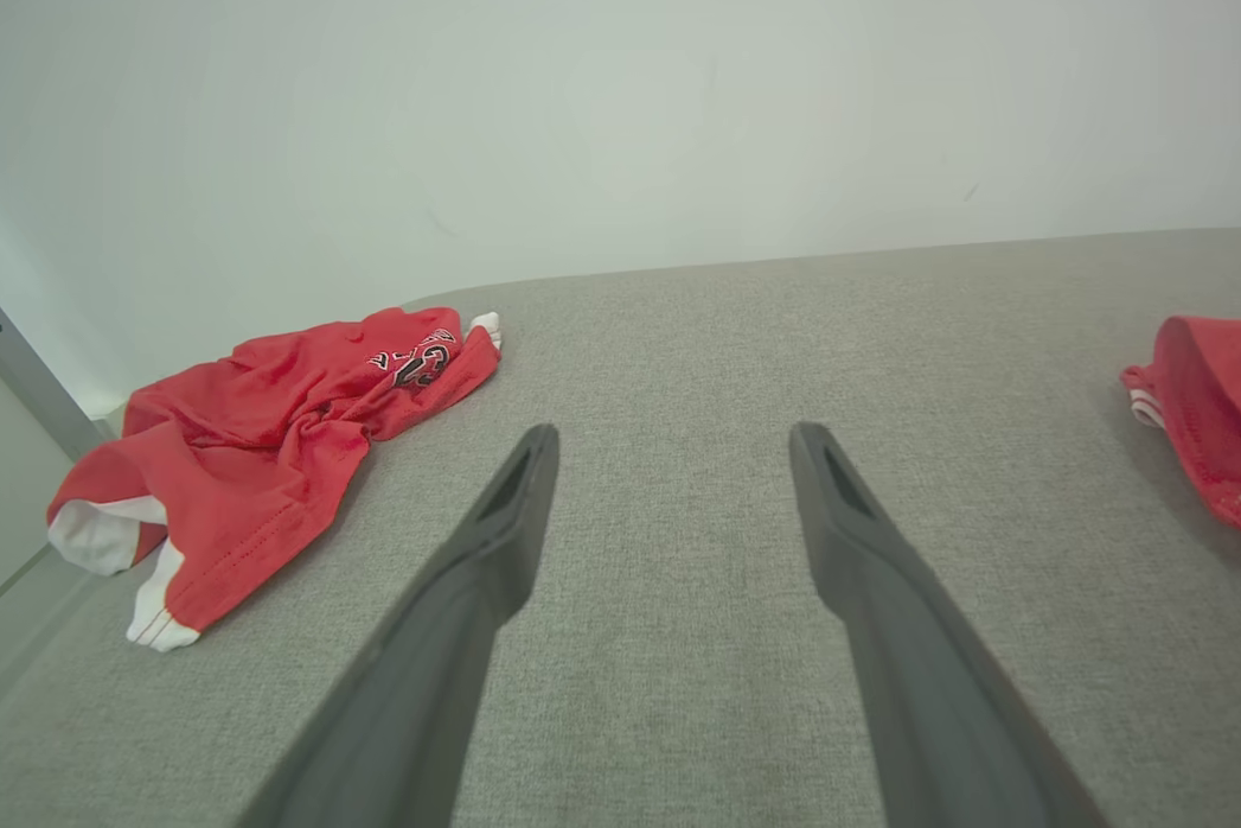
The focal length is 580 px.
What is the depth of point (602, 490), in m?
0.269
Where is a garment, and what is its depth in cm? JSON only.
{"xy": [221, 479], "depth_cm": 27.4}
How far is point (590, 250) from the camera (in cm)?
66.8
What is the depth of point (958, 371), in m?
0.300
